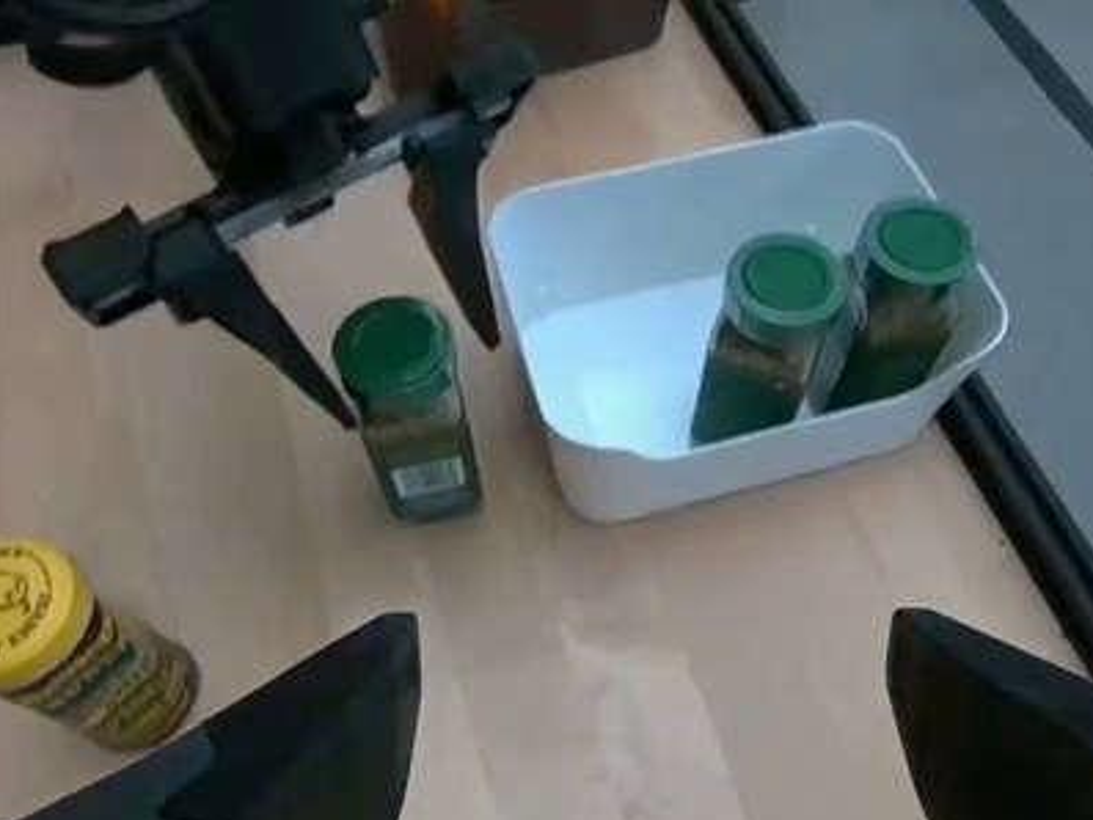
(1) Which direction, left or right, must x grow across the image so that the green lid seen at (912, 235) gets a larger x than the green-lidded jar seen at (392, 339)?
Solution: Right.
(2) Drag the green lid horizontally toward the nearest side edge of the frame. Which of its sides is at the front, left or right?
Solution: Right.
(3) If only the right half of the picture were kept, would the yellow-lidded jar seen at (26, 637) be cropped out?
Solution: Yes.
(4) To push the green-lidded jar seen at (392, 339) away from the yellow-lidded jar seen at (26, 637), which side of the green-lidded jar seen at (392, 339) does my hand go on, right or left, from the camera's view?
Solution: Left.
